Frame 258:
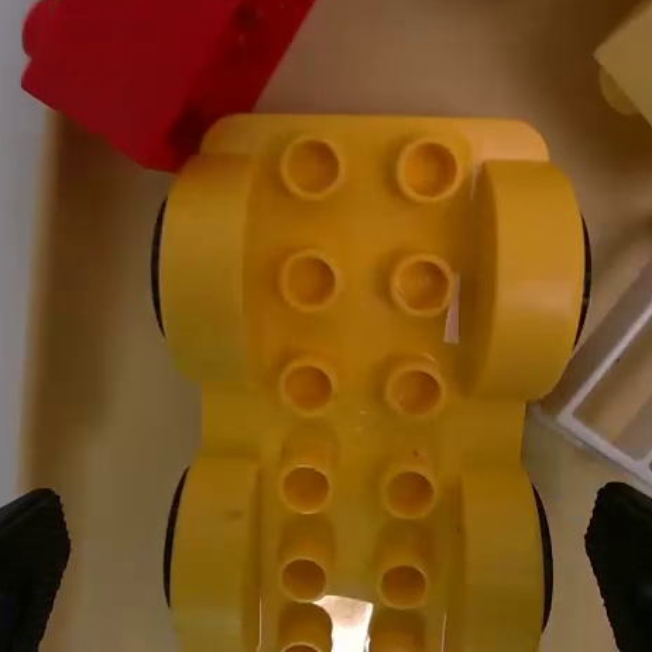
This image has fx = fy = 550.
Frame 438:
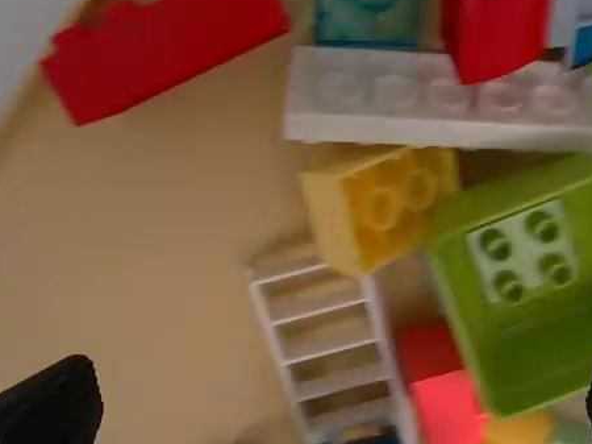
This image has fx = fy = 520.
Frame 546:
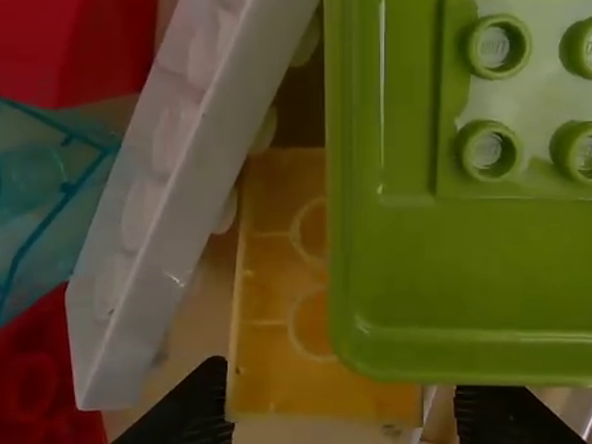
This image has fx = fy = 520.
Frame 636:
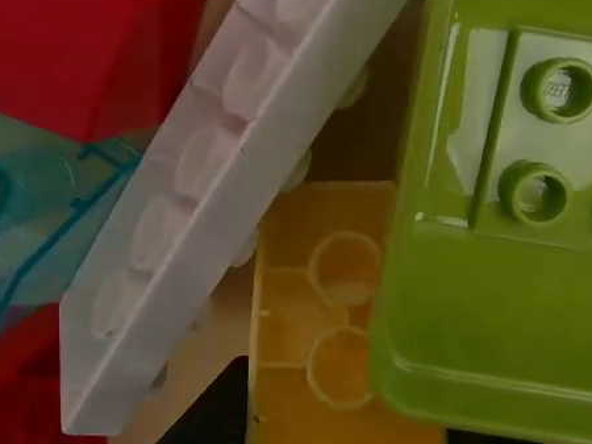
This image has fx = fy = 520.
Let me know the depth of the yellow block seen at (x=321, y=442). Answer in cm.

8.0 cm

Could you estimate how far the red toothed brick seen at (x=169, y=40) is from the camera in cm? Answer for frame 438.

13.4 cm

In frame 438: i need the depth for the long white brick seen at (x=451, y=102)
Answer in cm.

14.8 cm

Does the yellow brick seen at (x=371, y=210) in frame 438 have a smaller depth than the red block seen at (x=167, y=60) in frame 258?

no

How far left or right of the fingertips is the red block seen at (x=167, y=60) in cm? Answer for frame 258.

left by 2.1 cm

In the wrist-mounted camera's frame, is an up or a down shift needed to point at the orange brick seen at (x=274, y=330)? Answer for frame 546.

up

